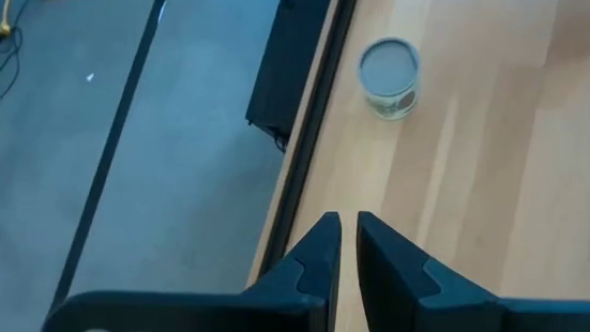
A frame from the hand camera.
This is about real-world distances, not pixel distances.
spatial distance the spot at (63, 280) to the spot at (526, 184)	6.3 feet.
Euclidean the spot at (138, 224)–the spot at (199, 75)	2.4 feet.
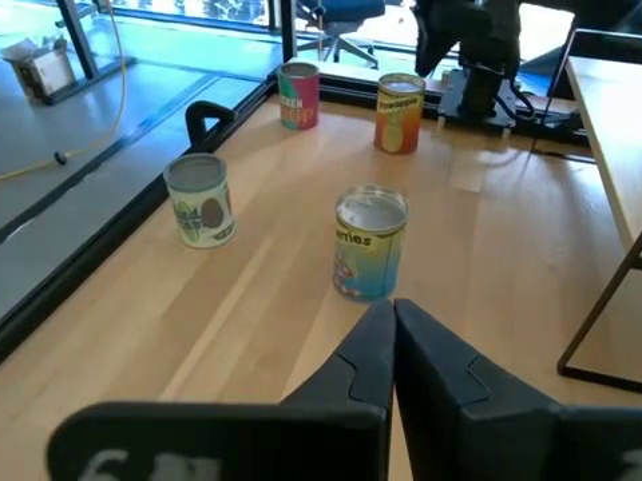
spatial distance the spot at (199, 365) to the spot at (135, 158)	7.1 feet.
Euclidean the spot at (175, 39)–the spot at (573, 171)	12.3 feet.
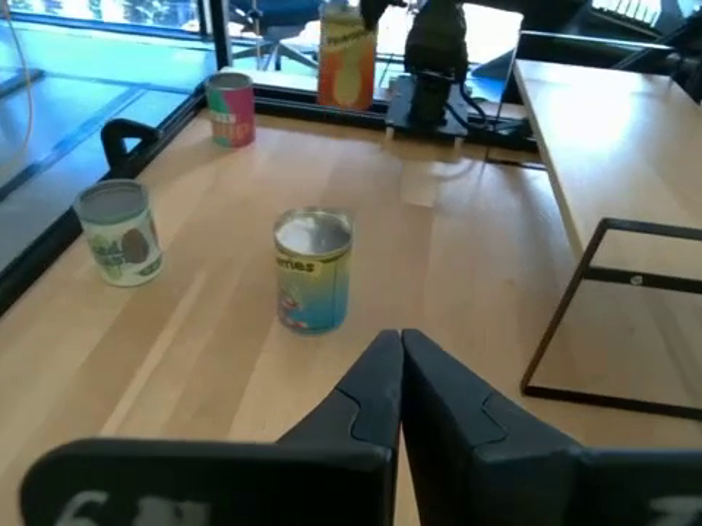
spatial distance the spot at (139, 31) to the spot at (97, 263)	12.3 feet.
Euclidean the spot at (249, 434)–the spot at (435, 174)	1.5 feet.
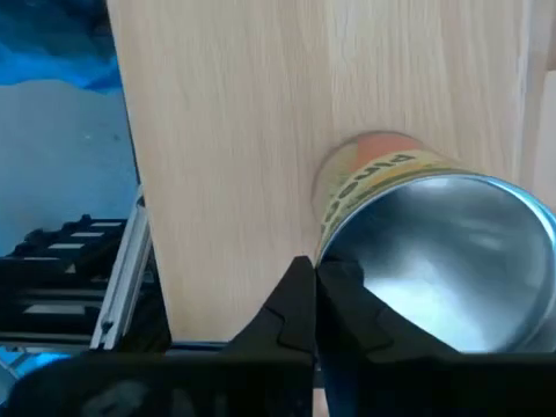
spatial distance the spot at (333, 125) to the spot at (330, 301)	0.4 feet.
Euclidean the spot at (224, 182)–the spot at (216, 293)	0.2 feet.
